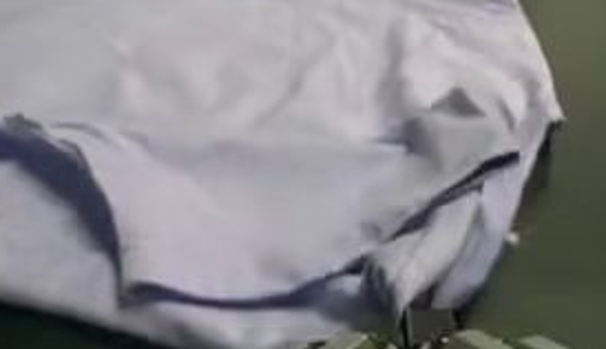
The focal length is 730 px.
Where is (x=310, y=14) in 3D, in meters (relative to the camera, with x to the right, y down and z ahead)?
(0.005, -0.096, 0.436)

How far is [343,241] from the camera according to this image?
27.9 centimetres

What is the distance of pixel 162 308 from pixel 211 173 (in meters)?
0.07

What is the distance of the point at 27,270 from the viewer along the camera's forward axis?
284 millimetres

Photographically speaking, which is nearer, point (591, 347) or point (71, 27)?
point (591, 347)

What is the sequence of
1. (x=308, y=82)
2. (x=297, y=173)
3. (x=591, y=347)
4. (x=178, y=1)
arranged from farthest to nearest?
(x=178, y=1) → (x=308, y=82) → (x=297, y=173) → (x=591, y=347)

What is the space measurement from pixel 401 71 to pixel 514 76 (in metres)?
0.06

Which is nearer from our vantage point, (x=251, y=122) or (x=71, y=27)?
(x=251, y=122)

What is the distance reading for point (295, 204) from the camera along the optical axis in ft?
0.98

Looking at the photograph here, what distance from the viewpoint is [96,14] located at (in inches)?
16.98

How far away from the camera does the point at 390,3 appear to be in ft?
1.47

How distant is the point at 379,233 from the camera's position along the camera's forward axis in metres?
0.28

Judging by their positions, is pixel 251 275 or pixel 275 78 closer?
pixel 251 275

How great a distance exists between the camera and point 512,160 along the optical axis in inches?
11.70

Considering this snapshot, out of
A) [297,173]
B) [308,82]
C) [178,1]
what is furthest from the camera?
[178,1]

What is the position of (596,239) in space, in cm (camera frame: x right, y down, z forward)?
(12.4, 2.7, 29.8)

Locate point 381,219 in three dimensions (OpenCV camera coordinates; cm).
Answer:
(3.1, 1.7, 28.1)

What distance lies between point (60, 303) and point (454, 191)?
0.15 m

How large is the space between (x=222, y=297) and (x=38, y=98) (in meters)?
0.16

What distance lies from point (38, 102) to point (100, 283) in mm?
120

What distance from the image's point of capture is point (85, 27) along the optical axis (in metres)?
0.42

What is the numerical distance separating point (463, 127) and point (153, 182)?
0.13 metres

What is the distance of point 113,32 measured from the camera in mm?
419
